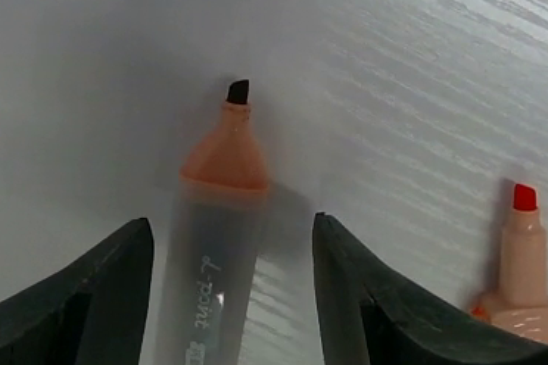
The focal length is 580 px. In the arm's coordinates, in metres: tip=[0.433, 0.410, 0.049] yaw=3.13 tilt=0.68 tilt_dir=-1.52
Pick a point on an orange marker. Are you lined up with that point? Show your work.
Orange marker: pixel (224, 178)
Going straight down, the gripper lands at: (231, 226)
Offset right in the image ≈ -0.001 m
Offset up in the image ≈ 0.013 m
Image right, in the arm's axes = (cos(yaw), sin(yaw)) = (cos(3.13), sin(3.13)) = (-1.000, 0.012)
Image up, in the arm's axes = (-sin(yaw), cos(yaw)) = (-0.012, -1.000)
Move = offset right × image right + offset up × image up = -0.001 × (-1.000, 0.012) + 0.013 × (-0.012, -1.000) = (0.001, -0.013) m
Target = tip + move = (0.433, 0.410) + (0.001, -0.013) = (0.434, 0.397) m
Length of the move = √(0.001² + (-0.013)²) = 0.013 m
Lined up (within 0.02 m)? 0.013 < 0.02, so yes
